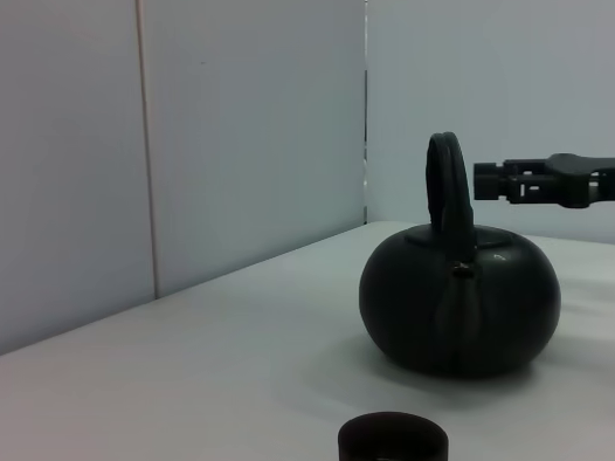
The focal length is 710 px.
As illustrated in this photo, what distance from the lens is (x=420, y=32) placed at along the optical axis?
2.868ft

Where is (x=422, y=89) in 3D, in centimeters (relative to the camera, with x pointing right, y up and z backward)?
(14.4, 17.7, -89.1)

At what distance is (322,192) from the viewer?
865 mm

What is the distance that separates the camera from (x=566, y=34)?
0.789 meters

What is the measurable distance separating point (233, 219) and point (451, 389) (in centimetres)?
34.6

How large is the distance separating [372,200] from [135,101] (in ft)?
1.429

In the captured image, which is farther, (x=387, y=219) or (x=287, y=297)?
(x=387, y=219)

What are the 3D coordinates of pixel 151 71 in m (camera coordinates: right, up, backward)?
(-0.133, 0.135, -0.612)

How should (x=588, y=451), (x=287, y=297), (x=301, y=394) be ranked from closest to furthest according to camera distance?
(x=588, y=451) → (x=301, y=394) → (x=287, y=297)

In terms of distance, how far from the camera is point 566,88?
31.63 inches

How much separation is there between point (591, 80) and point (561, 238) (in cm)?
18.6

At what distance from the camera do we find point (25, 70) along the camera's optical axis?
0.516 meters

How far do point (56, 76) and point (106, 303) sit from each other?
7.45 inches

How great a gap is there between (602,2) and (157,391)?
61.9cm

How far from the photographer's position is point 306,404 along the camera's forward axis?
431 millimetres

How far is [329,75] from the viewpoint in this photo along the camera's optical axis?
0.845m

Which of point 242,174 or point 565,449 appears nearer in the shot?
point 565,449

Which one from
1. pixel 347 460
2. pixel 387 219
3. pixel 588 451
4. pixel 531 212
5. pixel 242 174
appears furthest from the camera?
pixel 387 219

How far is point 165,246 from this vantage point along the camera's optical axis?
0.653m

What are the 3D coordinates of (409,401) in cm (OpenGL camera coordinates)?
(6.2, -10.4, -43.1)

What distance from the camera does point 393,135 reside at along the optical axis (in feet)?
3.037

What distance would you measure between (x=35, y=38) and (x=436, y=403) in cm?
37.5
